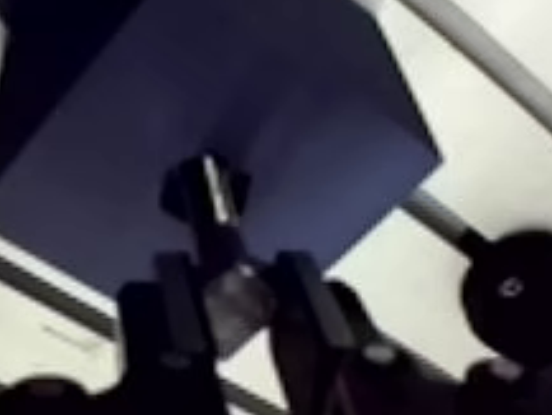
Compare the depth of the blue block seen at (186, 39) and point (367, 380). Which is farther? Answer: the blue block seen at (186, 39)
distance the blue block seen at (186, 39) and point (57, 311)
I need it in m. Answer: 0.16m
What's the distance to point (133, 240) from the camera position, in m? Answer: 0.21m
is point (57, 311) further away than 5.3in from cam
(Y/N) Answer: Y
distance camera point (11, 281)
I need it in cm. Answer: 31cm
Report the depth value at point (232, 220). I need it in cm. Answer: 20cm
